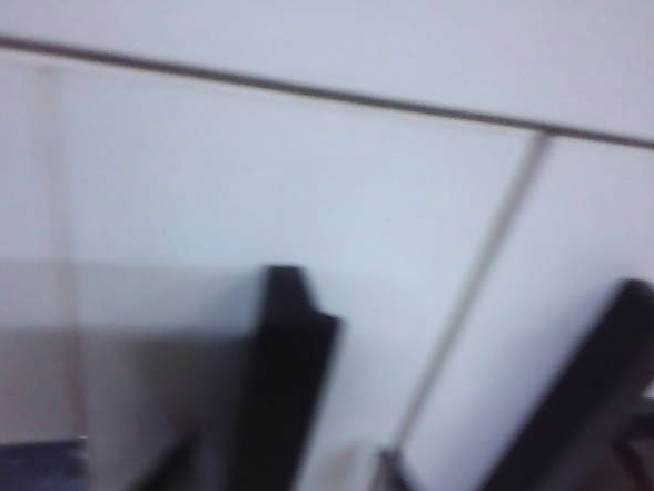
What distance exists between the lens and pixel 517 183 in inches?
2.88

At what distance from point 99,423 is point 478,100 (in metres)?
0.08

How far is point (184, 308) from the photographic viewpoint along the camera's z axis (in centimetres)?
7.4

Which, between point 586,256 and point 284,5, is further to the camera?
point 586,256

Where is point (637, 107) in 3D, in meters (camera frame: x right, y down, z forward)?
(0.044, -0.020, 0.072)

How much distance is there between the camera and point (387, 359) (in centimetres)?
9.0

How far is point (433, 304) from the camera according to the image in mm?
84

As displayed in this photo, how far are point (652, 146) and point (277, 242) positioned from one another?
5.9cm

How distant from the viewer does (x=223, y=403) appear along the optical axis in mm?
88

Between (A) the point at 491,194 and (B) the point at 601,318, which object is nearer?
(A) the point at 491,194

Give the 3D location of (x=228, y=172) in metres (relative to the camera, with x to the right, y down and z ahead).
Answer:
(-0.012, -0.009, 0.063)

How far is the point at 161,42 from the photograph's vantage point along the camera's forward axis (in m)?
0.06

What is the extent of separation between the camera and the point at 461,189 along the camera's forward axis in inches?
2.82

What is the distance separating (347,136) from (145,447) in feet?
0.23

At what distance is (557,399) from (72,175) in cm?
10.1

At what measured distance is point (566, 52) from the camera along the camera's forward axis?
63 millimetres

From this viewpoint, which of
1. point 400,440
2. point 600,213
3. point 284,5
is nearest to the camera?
point 284,5

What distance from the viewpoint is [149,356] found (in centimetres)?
7.8

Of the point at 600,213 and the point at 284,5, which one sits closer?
the point at 284,5

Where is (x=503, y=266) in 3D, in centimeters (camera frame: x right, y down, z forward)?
(2.9, 0.3, 8.2)

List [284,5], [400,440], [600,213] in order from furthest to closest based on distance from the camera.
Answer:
1. [400,440]
2. [600,213]
3. [284,5]

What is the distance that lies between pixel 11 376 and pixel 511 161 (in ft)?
0.27

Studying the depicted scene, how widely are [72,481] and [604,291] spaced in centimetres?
10.6
